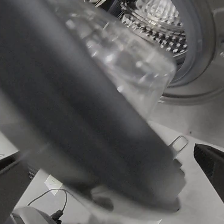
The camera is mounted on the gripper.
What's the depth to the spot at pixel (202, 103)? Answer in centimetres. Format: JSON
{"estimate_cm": 30.0}
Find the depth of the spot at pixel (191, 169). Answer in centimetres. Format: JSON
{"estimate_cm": 51.7}
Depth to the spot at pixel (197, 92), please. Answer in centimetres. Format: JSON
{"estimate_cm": 28.1}
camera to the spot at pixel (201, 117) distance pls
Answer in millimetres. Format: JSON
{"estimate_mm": 358}
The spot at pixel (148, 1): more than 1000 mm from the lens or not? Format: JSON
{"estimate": false}
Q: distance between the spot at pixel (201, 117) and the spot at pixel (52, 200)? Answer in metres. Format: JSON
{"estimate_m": 0.701}
